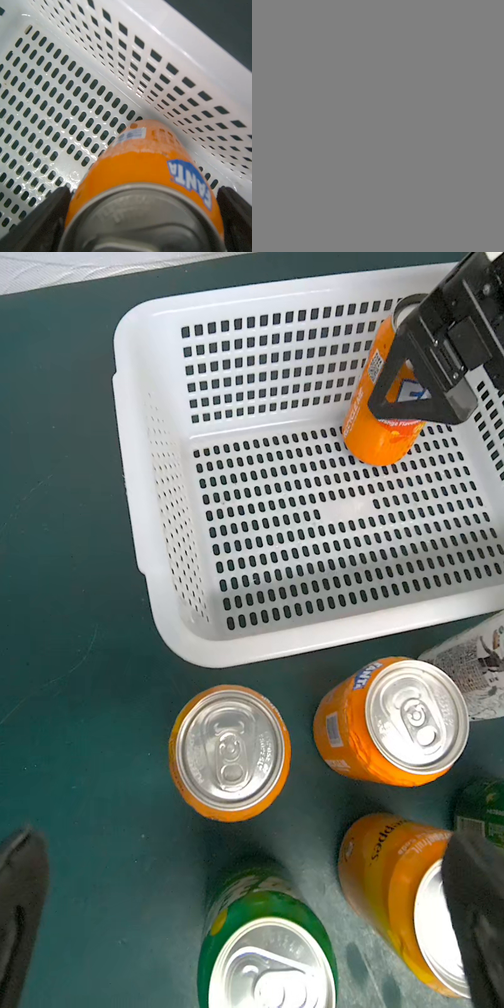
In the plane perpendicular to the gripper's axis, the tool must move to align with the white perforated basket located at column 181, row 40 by 1.6 centimeters to the right and 7.8 centimeters up.
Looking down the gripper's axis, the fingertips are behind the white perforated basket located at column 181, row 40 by 0.9 centimeters.
